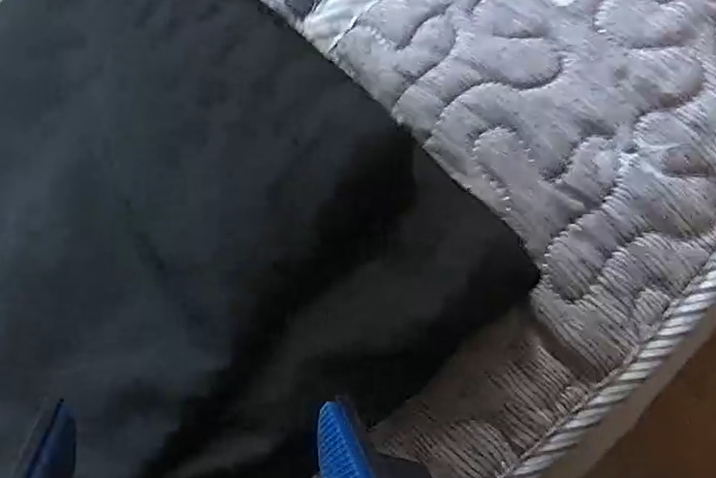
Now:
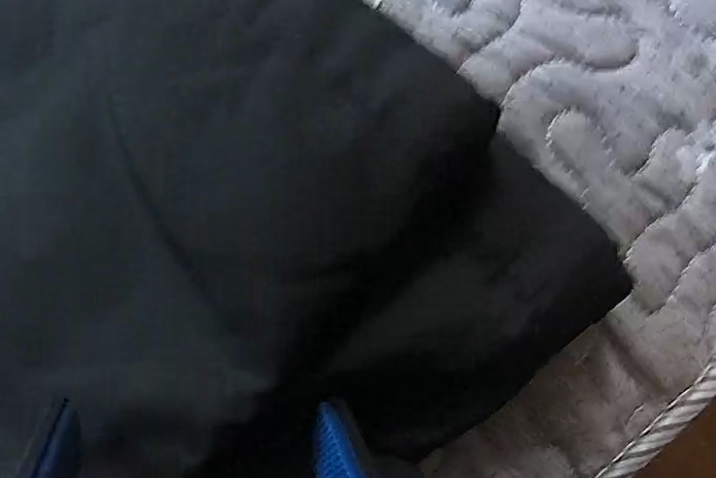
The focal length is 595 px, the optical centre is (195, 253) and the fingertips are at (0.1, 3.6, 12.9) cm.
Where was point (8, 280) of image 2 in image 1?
[28, 290]
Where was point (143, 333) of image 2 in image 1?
[131, 327]
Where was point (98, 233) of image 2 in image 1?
[98, 249]
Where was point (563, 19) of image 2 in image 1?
[493, 45]
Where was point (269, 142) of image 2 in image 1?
[223, 172]
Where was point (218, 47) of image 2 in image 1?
[192, 93]
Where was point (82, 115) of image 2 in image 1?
[86, 153]
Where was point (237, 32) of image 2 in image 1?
[206, 80]
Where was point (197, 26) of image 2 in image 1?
[173, 77]
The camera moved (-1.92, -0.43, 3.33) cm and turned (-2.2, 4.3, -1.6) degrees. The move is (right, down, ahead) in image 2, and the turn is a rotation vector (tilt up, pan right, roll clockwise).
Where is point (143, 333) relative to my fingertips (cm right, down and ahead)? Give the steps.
In image 1: (131, 327)
Lens distortion: small
With the camera's turn undone = (131, 327) rotated by (2.2, -4.3, 1.6) degrees = (84, 302)
Shift in x = 84 - 143 = -59 px
Pixels from centre = 84 - 195 = -111 px
Depth = (focal length * move right - pixels from centre * move ahead) / shift = (595 * (-1.92) - (-111) * 3.33) / (-59) = (-1142.4 - (-369.63)) / (-59) = -772.77 / (-59) = 13.1 cm
Right of the camera = (x - centre x) * depth / focal length = (143 - 195) * 13.1 / 595 = -1.1 cm
Down from the camera = (y - centre y) * depth / focal length = (333 - 253) * 13.1 / 595 = 1.8 cm
Offset = (right, down, depth) - fingertips = (-1.1, 1.8, 13.1) - (0.1, 3.6, 12.9) = (-1.2, -1.8, 0.2) cm
Is that point where the fingertips would close? maybe
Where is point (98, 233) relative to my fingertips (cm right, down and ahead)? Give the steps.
In image 1: (98, 249)
Lens distortion: small
With the camera's turn undone = (98, 249) rotated by (2.2, -4.3, 1.6) degrees = (52, 223)
Shift in x = 52 - 98 = -46 px
Pixels from centre = 52 - 195 = -143 px
Depth = (focal length * move right - pixels from centre * move ahead) / shift = (595 * (-1.92) - (-143) * 3.33) / (-46) = (-1142.4 - (-476.19)) / (-46) = -666.21 / (-46) = 14.5 cm
Right of the camera = (x - centre x) * depth / focal length = (98 - 195) * 14.5 / 595 = -2.4 cm
Down from the camera = (y - centre y) * depth / focal length = (233 - 253) * 14.5 / 595 = -0.5 cm
Offset = (right, down, depth) - fingertips = (-2.4, -0.5, 14.5) - (0.1, 3.6, 12.9) = (-2.5, -4.1, 1.6) cm
Is that point where the fingertips would close? no
